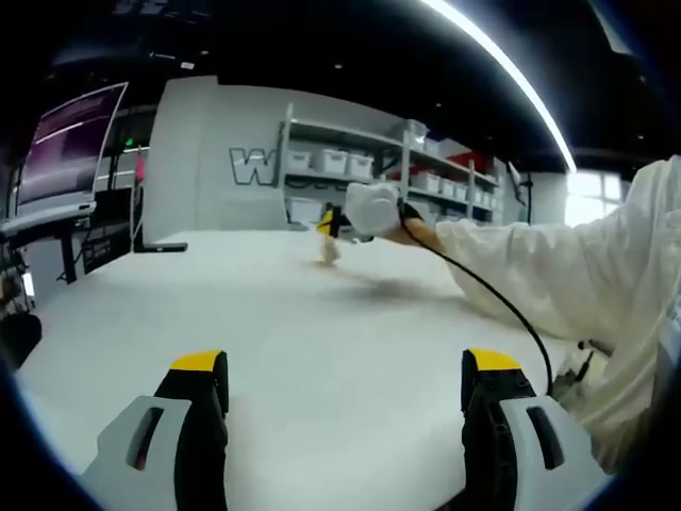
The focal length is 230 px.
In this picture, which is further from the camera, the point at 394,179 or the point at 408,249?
the point at 394,179

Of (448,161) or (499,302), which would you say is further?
(448,161)

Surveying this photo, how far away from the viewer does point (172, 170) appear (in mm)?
1932

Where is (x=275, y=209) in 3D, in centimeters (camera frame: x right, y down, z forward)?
(-45.6, -29.7, 142.0)

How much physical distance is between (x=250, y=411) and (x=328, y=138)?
2.871m

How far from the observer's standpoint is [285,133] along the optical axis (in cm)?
200.3

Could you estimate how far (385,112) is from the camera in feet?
10.249

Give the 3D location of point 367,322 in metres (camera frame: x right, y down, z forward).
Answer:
(0.026, 0.076, 0.244)

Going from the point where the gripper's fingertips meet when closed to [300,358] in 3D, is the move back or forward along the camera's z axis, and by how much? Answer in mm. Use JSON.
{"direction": "forward", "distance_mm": 44}

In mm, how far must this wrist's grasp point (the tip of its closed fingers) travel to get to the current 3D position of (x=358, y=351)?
71

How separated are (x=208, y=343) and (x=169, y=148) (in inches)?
113.80

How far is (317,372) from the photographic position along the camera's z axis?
154mm

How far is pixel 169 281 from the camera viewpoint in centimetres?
28.9

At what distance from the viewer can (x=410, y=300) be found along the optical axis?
1.025 feet

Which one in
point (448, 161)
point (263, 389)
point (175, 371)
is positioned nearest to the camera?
point (175, 371)

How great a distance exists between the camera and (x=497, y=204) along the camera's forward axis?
4.035 meters

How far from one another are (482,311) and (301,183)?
2.836 m

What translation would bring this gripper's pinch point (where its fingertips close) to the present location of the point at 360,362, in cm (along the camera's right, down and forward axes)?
(1.6, 3.8, 4.5)

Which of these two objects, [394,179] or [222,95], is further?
[394,179]

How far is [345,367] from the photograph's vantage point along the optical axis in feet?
0.529

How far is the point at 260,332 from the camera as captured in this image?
0.655ft

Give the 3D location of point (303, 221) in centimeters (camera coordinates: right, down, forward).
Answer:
(-46.4, -37.1, 254.6)

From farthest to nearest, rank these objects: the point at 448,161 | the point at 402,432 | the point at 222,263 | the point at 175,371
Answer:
1. the point at 448,161
2. the point at 222,263
3. the point at 402,432
4. the point at 175,371

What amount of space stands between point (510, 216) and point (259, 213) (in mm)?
5505

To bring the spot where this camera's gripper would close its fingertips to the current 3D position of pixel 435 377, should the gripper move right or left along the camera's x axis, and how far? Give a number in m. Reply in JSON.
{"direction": "right", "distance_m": 0.074}

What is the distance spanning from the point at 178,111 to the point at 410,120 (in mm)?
3112

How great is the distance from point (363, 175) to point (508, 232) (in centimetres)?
237.7
